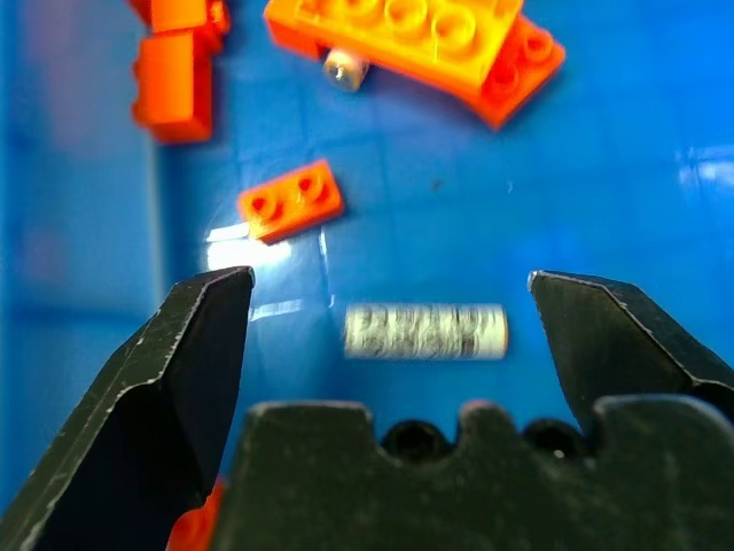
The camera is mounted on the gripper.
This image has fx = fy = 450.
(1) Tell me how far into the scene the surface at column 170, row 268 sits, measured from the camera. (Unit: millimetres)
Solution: Roughly 138 mm.
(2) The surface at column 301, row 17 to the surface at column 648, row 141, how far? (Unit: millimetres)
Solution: Roughly 115 mm.
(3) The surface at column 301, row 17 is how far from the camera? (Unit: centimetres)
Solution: Roughly 13.0 cm.
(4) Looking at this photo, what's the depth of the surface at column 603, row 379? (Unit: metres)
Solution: Roughly 0.078 m.
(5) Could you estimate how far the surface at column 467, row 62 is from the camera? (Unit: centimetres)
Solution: Roughly 12.5 cm.
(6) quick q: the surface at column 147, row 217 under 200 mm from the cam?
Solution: Yes.
